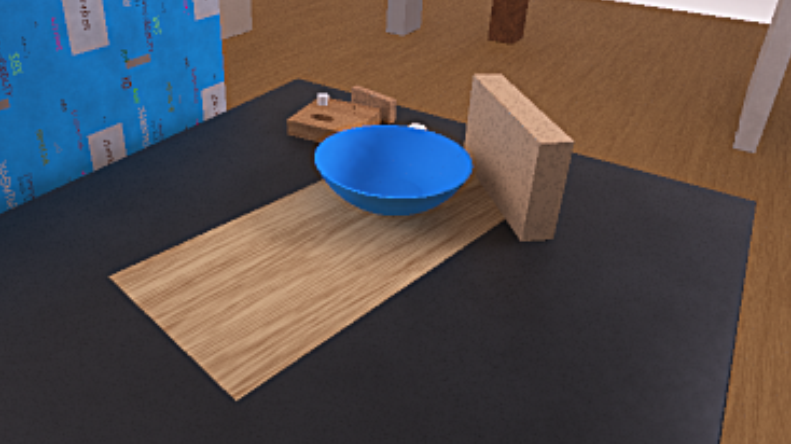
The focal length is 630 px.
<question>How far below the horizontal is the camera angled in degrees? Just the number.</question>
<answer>33</answer>
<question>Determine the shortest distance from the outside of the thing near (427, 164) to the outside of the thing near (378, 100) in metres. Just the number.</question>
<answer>0.116</answer>
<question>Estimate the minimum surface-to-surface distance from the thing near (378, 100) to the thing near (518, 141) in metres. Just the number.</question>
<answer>0.137</answer>
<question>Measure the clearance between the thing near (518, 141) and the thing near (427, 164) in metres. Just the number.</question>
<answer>0.027</answer>
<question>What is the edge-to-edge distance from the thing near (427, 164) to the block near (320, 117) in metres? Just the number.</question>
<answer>0.046</answer>
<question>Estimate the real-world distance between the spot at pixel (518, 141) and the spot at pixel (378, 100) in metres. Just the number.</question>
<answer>0.302</answer>
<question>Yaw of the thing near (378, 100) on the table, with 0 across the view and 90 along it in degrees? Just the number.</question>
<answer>41</answer>
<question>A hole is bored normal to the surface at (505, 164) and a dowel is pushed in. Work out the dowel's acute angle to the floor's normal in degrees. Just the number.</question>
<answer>90</answer>
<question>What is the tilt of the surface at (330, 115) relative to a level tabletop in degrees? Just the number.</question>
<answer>2</answer>
